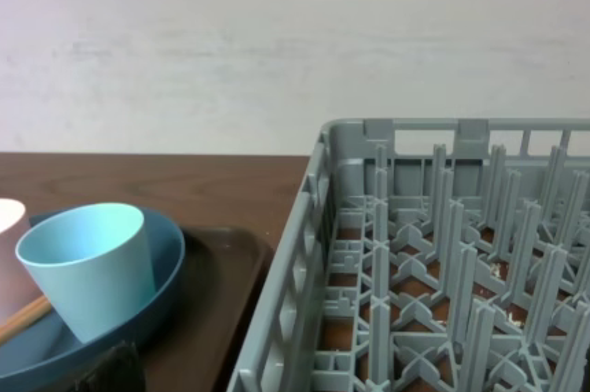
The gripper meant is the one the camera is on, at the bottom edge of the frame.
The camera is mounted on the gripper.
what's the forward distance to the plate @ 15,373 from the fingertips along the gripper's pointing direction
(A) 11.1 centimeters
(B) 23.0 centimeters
A
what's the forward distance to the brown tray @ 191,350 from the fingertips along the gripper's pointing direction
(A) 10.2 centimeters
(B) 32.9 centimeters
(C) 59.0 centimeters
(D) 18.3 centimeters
D
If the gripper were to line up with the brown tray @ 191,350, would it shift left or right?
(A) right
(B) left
B
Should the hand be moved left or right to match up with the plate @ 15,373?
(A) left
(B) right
A
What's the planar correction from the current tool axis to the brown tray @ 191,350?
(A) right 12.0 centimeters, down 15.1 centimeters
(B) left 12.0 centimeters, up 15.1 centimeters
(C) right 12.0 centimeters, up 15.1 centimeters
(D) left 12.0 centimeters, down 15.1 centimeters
D
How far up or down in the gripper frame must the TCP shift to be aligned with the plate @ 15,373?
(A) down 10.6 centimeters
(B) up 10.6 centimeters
A
